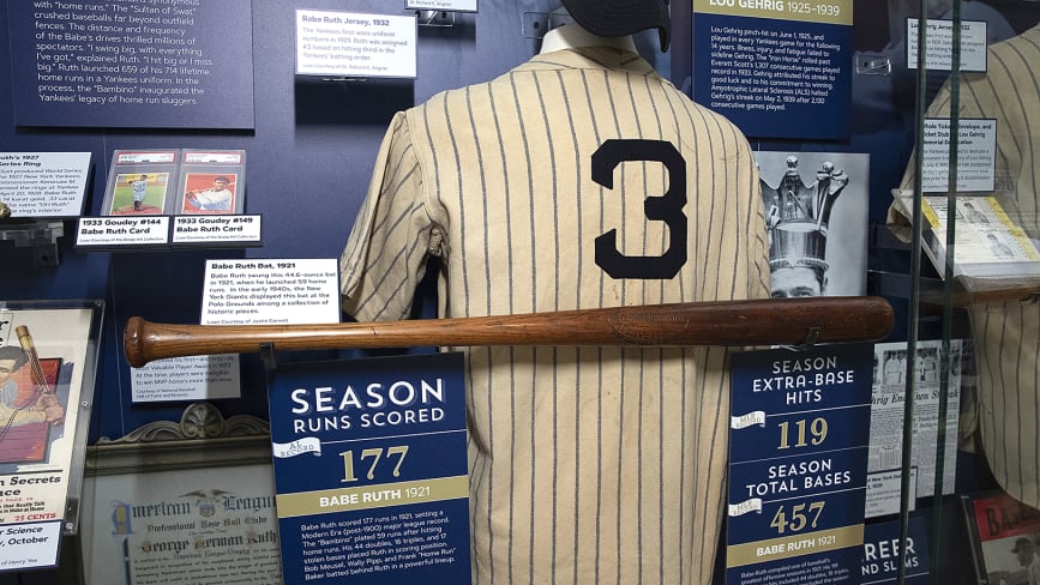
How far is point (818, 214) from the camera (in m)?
1.587
